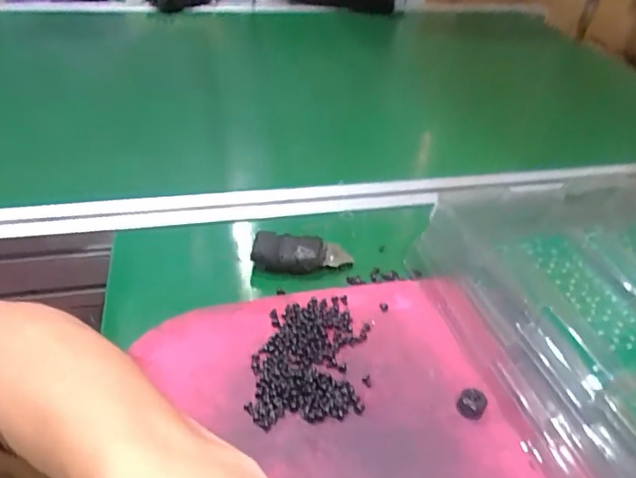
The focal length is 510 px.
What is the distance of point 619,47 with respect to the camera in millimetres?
1238

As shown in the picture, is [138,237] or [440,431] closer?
[440,431]

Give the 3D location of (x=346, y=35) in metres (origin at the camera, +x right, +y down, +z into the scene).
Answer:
(0.048, -0.353, 0.905)

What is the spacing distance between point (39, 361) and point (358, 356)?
0.170 metres

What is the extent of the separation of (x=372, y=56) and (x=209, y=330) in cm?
83.1

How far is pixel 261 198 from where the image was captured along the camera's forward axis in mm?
444

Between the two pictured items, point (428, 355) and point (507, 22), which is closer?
point (428, 355)

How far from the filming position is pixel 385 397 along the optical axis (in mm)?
284

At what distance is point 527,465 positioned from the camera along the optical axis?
0.845ft

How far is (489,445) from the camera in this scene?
0.873ft

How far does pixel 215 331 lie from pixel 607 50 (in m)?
1.296

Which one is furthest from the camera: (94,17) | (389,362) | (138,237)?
(94,17)

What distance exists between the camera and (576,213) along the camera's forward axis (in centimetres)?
34.7

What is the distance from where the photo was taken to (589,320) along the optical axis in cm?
28.6

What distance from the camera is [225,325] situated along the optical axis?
1.030 feet

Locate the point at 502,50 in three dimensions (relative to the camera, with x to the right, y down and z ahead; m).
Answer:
(0.414, -0.423, 1.184)

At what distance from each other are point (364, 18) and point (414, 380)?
757 mm

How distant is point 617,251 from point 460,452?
16.8cm

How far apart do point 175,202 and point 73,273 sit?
0.106 meters

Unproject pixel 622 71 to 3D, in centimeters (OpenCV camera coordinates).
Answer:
(75.7, -41.5, 132.0)

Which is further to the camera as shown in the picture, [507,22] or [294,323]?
[507,22]

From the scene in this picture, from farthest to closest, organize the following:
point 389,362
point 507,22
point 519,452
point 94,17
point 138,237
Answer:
1. point 507,22
2. point 94,17
3. point 138,237
4. point 389,362
5. point 519,452

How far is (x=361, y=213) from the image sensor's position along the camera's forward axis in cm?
42.8
